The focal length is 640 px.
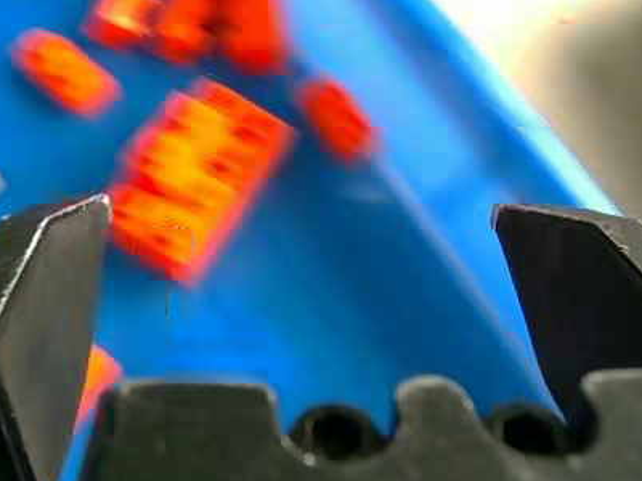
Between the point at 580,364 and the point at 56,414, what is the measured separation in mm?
65

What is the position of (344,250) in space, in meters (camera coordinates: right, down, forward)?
(0.007, 0.003, 0.211)

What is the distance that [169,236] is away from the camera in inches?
7.07

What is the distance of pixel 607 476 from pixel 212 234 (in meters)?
0.149

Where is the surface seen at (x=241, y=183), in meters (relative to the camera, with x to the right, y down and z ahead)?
(-0.025, -0.018, 0.197)

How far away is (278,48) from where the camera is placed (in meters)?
0.228

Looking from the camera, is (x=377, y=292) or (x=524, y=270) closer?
(x=524, y=270)

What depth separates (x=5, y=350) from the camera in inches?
2.37

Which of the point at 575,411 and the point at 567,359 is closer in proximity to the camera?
the point at 575,411

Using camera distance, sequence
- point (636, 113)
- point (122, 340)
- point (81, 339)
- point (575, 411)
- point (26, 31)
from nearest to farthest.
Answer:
point (575, 411), point (81, 339), point (122, 340), point (26, 31), point (636, 113)

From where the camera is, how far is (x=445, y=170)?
196 millimetres

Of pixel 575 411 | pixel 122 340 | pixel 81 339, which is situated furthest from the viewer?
pixel 122 340

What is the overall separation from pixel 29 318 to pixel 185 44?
0.177 meters

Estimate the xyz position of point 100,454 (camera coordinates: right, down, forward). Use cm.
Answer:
(-1.7, 1.7, 4.9)

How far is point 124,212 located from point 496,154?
106mm

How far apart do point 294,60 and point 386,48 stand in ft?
0.151

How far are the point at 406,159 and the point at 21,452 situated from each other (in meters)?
0.161

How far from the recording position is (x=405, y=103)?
19.8 centimetres

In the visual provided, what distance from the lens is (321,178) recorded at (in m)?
0.220

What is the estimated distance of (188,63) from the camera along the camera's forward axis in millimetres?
230

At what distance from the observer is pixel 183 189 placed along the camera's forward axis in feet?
0.600

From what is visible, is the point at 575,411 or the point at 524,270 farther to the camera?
the point at 524,270

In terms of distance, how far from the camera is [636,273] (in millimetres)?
72
